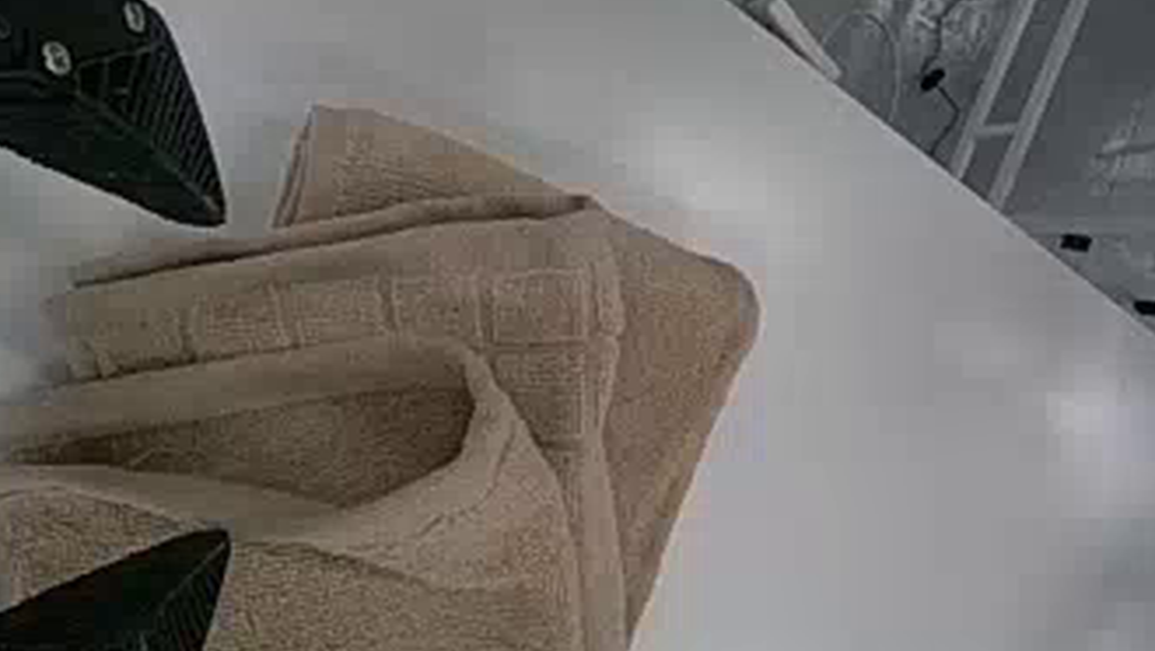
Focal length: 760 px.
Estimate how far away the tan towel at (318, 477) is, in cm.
27.0
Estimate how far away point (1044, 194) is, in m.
1.756
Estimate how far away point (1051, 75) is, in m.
1.257
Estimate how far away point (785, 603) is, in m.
0.372
